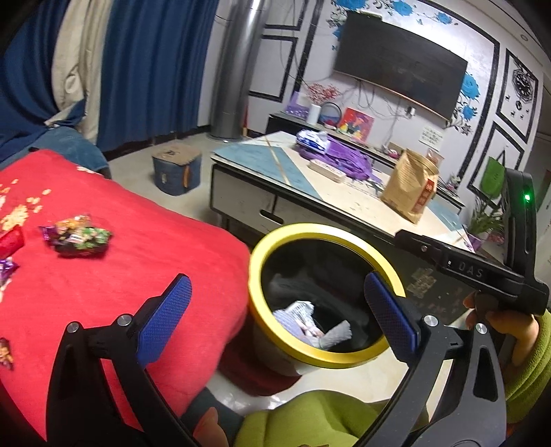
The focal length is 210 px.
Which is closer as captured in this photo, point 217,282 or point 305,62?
point 217,282

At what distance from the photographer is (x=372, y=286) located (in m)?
0.098

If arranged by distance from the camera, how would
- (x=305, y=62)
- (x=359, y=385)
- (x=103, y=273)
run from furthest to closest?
(x=305, y=62)
(x=359, y=385)
(x=103, y=273)

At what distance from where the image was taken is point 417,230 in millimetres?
693

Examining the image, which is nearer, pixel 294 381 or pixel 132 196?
pixel 132 196

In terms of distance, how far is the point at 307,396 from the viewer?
21.9cm

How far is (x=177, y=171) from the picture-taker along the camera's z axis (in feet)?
3.773

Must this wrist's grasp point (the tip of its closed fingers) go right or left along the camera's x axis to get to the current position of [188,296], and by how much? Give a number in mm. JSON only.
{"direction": "left", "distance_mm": 47}

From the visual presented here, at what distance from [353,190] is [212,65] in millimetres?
2119

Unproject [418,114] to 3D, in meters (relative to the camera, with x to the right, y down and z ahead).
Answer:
(1.361, -0.995, 1.492)

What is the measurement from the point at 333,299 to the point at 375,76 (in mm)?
1989

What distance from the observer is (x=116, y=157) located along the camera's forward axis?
58.18 inches

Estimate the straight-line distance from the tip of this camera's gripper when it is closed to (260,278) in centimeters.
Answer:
19.0

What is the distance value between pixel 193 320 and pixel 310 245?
0.963 feet

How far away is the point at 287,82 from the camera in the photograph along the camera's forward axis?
1965 mm

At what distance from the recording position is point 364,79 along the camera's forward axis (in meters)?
1.547

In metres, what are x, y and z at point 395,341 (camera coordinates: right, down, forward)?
(0.050, 0.052, 0.067)

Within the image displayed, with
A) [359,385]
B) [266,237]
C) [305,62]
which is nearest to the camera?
[266,237]

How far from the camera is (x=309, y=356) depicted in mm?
204

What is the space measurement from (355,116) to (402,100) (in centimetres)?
52.5

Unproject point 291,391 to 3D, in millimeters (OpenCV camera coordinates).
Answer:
(52, 551, 507)

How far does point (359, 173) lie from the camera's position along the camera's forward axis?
0.924m

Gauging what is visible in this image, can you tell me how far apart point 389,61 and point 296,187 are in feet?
5.834

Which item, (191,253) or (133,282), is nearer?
(133,282)

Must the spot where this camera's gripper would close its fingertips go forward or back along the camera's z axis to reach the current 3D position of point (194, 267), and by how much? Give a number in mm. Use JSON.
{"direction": "forward", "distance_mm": 69}

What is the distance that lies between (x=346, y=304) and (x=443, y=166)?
201.8cm

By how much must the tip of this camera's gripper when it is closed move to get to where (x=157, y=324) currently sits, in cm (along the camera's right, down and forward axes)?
(-4.8, 0.9, -6.1)
